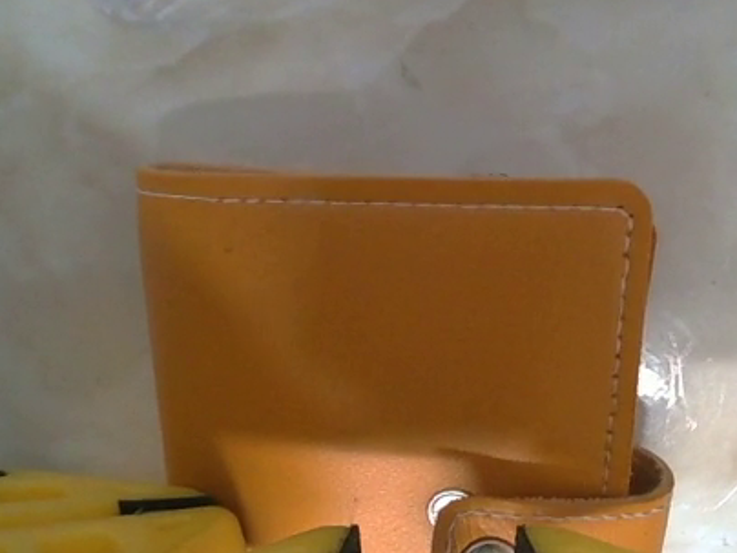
Report the depth value at the spot at pixel (x=637, y=499). Measure in m.
0.102 metres

So how far away from us is the spot at pixel (x=37, y=187) in this picture? Measure in m.
0.123 metres

How much distance separates the camera from the spot at pixel (x=363, y=239)? Measure in m.
0.099 metres

camera to the spot at pixel (x=415, y=168) distance pls
Measure in m.
0.112 metres

What's the distance to the spot at pixel (x=447, y=261) from the camera position? Measure in m.
0.097 metres

How far off is the spot at pixel (x=371, y=435) from whoever took this picture? Measure in m.
0.108 metres

